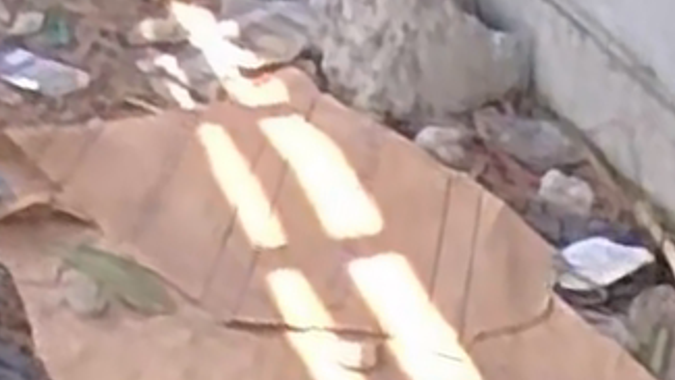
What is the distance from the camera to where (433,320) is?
144.6 centimetres

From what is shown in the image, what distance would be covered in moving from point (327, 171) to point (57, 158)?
28.1 cm

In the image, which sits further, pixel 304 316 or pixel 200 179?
pixel 200 179

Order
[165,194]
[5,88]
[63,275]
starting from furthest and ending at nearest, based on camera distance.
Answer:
[5,88], [165,194], [63,275]

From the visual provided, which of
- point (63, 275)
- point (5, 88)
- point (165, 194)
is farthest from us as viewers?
point (5, 88)

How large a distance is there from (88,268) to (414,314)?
30.9cm

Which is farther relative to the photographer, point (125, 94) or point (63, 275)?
point (125, 94)

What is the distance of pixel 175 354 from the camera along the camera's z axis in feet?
4.47

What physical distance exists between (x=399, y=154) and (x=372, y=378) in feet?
1.13

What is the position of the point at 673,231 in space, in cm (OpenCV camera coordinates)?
(35.9, 4.5, 158.7)

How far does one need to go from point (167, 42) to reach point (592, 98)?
1.758 ft

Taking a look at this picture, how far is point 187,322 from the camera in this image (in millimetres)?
1414

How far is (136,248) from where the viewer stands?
1.50 m

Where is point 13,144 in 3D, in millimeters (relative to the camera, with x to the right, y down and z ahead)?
(-332, -47, 1606)

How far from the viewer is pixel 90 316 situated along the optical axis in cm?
139.2

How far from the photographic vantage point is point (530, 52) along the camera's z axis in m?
1.84

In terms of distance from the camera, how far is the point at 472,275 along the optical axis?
4.985 ft

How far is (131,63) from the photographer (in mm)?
1827

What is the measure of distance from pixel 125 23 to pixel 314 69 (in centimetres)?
25.3

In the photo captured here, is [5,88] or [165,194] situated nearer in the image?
[165,194]

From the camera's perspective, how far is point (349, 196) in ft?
5.29

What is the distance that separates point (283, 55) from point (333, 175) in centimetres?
28.3

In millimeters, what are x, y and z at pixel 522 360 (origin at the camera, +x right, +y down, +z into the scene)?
(177, 164, 1443)
